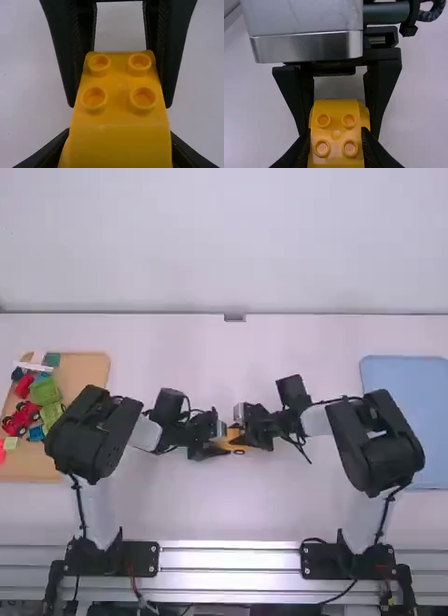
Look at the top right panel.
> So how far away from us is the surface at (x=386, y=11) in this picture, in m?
0.077 m
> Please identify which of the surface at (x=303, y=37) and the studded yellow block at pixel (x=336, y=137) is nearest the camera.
the surface at (x=303, y=37)
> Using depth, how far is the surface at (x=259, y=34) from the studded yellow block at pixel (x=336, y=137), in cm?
7.0 cm
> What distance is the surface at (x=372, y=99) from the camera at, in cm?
11.4 cm
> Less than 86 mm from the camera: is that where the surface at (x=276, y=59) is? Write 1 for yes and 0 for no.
1
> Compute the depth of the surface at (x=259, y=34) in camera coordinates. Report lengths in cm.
6.2 cm
